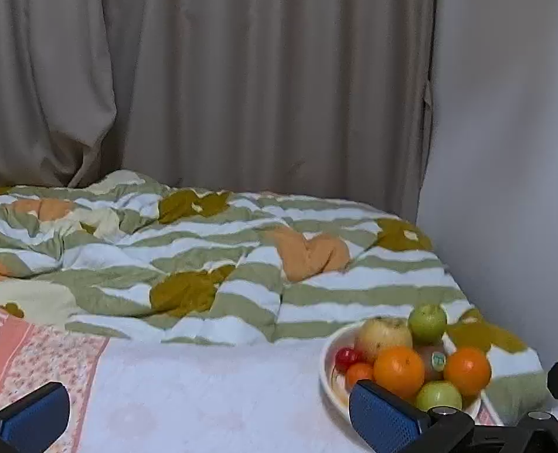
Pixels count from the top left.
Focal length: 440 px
- Estimate, in the real 3D scene, the distance from the towel at (209, 405) to the striped flowered duvet at (150, 259). Use inches.
- around 25.3 in
- What is the depth value of the striped flowered duvet at (150, 259), in inches?
- around 40.0 in
- Pixel (291, 441) to pixel (81, 113), how far, in inches?
- around 47.5 in
- What depth does the camera see pixel (191, 136) at, in inches?
- around 59.6 in
- Which is nearer in depth, pixel (81, 113) or the towel at (209, 405)?
- the towel at (209, 405)
- At what distance from the camera does pixel (291, 441) appear, in inches?
- around 15.7 in
